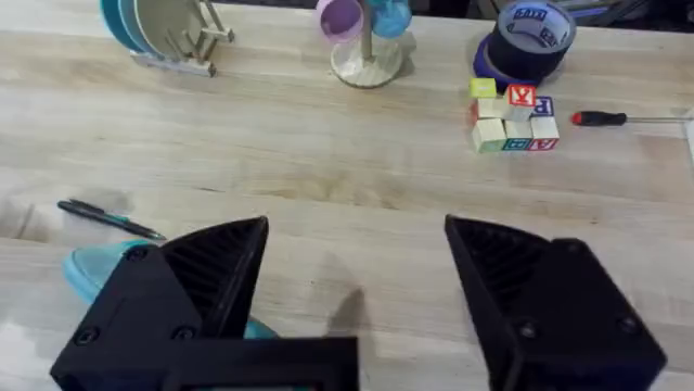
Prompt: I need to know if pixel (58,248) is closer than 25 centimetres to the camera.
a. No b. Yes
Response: a

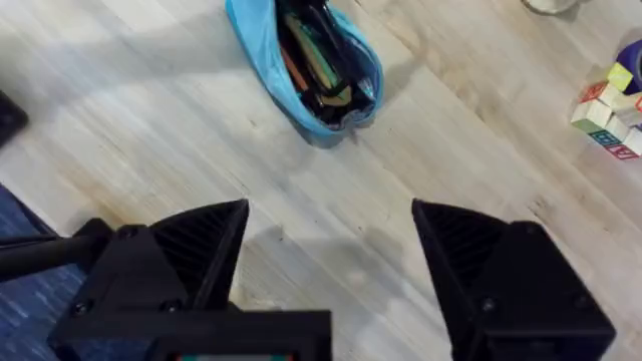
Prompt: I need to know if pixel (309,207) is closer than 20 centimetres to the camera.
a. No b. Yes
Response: a

